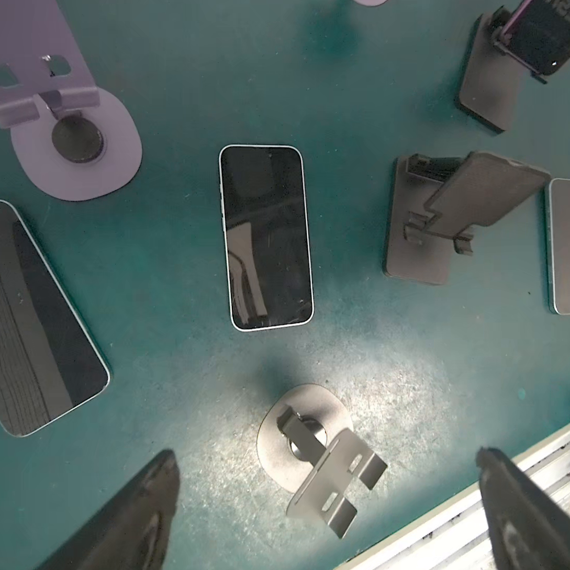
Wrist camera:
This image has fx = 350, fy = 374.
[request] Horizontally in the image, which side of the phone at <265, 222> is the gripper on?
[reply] right
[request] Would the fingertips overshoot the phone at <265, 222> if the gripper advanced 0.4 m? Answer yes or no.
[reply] yes
